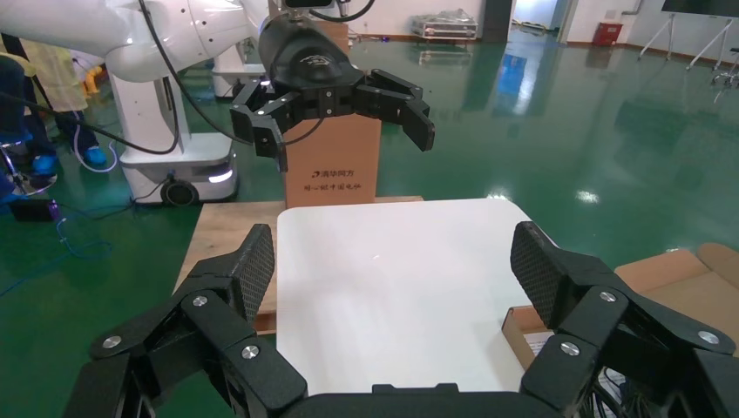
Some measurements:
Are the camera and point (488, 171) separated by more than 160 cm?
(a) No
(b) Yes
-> (b)
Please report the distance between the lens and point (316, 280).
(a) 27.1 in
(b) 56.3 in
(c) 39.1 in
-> (a)
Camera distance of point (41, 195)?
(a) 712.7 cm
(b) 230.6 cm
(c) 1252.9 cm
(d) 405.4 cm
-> (b)
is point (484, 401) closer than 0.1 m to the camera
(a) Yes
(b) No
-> (a)
